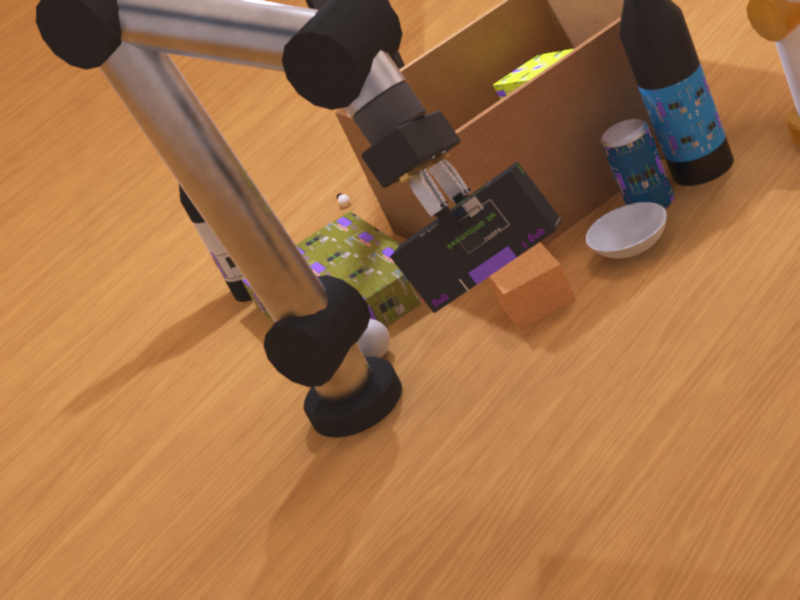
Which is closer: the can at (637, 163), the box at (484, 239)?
The box
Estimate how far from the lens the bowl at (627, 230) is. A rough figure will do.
~2.1 metres
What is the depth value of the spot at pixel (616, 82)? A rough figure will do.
~2.1 metres
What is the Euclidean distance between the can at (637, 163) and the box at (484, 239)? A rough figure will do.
~0.4 metres
